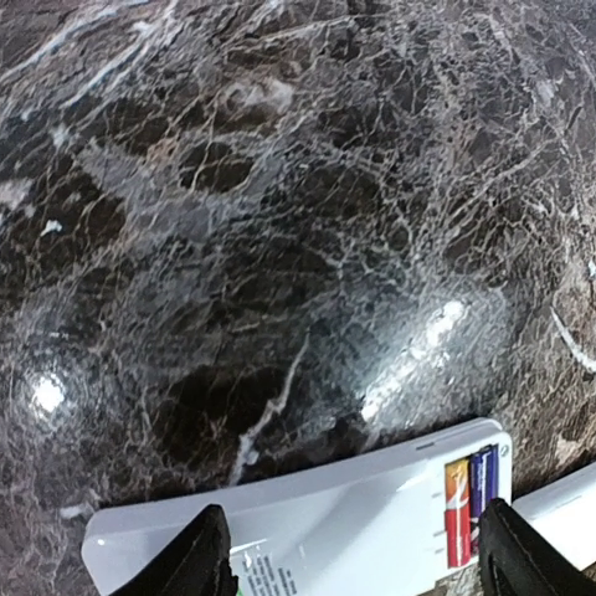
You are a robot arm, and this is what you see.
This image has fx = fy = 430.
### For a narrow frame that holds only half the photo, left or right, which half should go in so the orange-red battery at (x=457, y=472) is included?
right

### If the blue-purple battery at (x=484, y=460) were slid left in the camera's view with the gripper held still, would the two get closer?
yes

